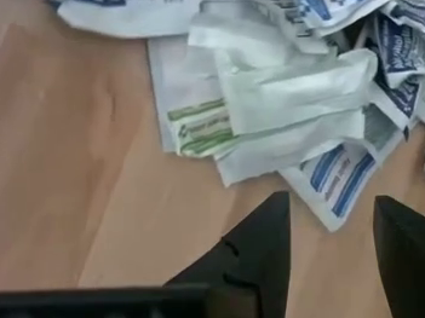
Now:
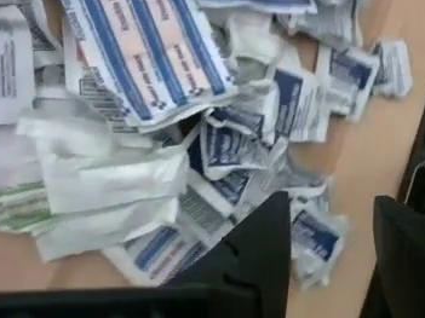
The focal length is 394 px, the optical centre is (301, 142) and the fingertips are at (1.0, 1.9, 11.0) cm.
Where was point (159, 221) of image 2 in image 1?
[339, 138]
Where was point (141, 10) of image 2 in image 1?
out of view
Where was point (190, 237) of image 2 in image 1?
[356, 154]
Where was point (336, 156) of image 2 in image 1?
out of view
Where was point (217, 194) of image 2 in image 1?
[393, 104]
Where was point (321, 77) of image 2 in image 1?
out of view
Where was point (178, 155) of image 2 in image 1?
[362, 61]
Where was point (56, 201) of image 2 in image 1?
[238, 120]
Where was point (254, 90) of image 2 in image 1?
out of view
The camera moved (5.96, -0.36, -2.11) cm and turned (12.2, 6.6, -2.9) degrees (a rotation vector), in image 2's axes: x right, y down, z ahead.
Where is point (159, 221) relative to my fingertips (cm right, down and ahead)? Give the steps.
Same point in image 1: (339, 138)
Lens distortion: small
Without the rotation = (339, 138) rotated by (-12.2, -6.6, 2.9) degrees = (292, 224)
Disparity in x = 292 - 159 = 133 px
Pixels from centre = 292 - 301 = -9 px
Depth = (focal length * move right - pixels from centre * move ahead) / disparity = (394 * 5.96 - (-9) * (-2.11)) / 133 = (2348.24 - 18.99) / 133 = 2329.25 / 133 = 17.5 cm
Right of the camera = (x - centre x) * depth / focal length = (159 - 301) * 17.5 / 394 = -6.3 cm
Down from the camera = (y - centre y) * depth / focal length = (221 - 142) * 17.5 / 394 = 3.5 cm
From the fingertips = (right, down, depth) - fingertips = (-6.3, 3.5, 17.5) - (1.0, 1.9, 11.0) = (-7.3, 1.6, 6.5) cm
Between the fingers? no
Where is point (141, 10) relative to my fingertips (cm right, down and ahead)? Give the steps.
Same point in image 1: out of view, so can't triangulate
Depth ≈ 17.3 cm
Right of the camera = (x - centre x) * depth / focal length = (141 - 301) * 17.3 / 394 = -7.0 cm
Down from the camera = (y - centre y) * depth / focal length = (10 - 142) * 17.3 / 394 = -5.8 cm
From the fingertips = (right, down, depth) - fingertips = (-7.0, -5.8, 17.3) - (1.0, 1.9, 11.0) = (-8.0, -7.7, 6.3) cm
Between the fingers? no
